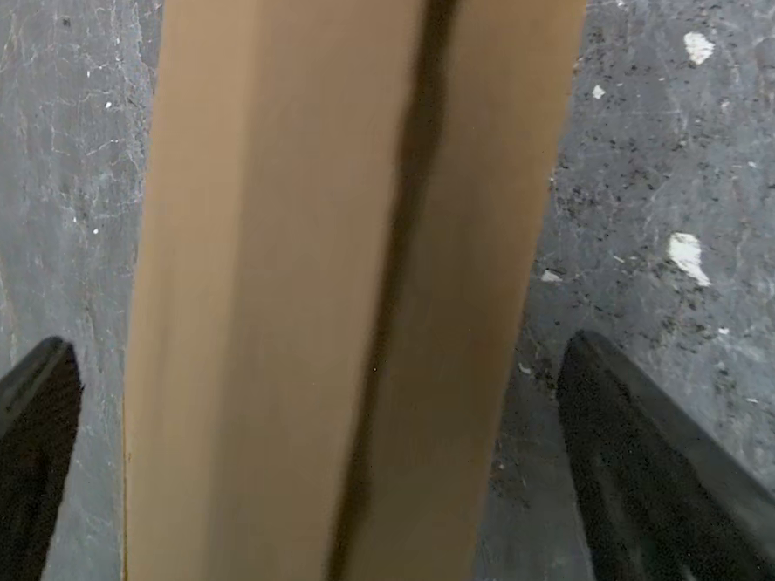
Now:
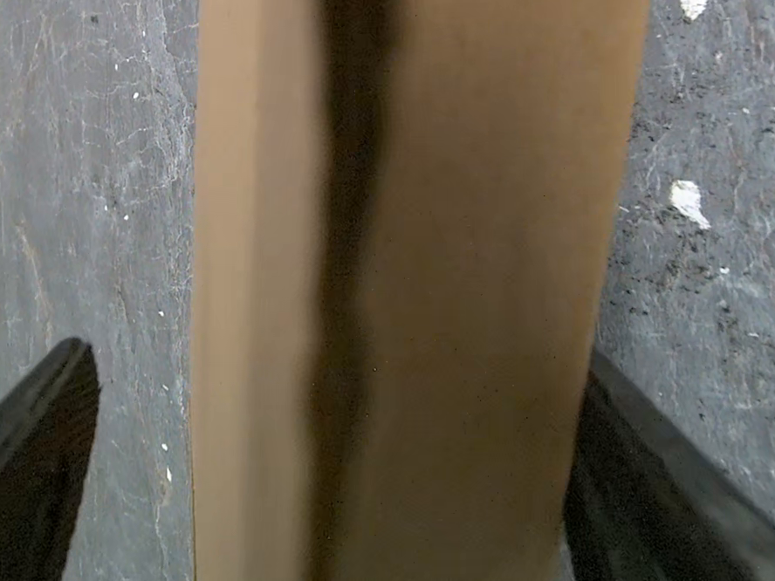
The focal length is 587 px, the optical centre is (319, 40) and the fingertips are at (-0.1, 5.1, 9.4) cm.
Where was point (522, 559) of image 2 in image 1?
out of view
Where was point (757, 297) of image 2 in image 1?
[758, 362]
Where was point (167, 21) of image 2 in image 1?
[142, 29]
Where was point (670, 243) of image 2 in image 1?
[667, 299]
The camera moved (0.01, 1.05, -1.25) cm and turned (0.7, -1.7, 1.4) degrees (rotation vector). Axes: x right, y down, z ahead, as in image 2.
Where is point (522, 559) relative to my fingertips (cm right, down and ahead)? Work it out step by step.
In image 1: out of view, so can't triangulate
Depth by eye ≈ 7.9 cm
Right of the camera ≈ 2.7 cm
Down from the camera ≈ 6.6 cm
From the fingertips = (right, down, depth) - fingertips = (2.7, 6.6, 7.9) - (-0.1, 5.1, 9.4) = (2.8, 1.5, -1.5) cm
Between the fingers? maybe
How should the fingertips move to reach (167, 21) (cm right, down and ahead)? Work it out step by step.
In image 1: (142, 29)
Lens distortion: small
Corrected for the turn = (142, 29) rotated by (-0.7, 1.7, -1.4) degrees = (161, 40)
Shift in y = 40 - 21 = 19 px
Pixels from centre = 40 - 40 = 0 px
Depth = (focal length * move down - pixels from centre * move ahead) / shift = (587 * 1.05 - 0 * (-1.25)) / 19 = (616.35 - 0) / 19 = 616.35 / 19 = 32.4 cm
Right of the camera = (x - centre x) * depth / focal length = (167 - 319) * 32.4 / 587 = -8.4 cm
Down from the camera = (y - centre y) * depth / focal length = (21 - 40) * 32.4 / 587 = -1.0 cm
From the fingertips = (right, down, depth) - fingertips = (-8.4, -1.0, 32.4) - (-0.1, 5.1, 9.4) = (-8.3, -6.1, 23.0) cm
Between the fingers? no
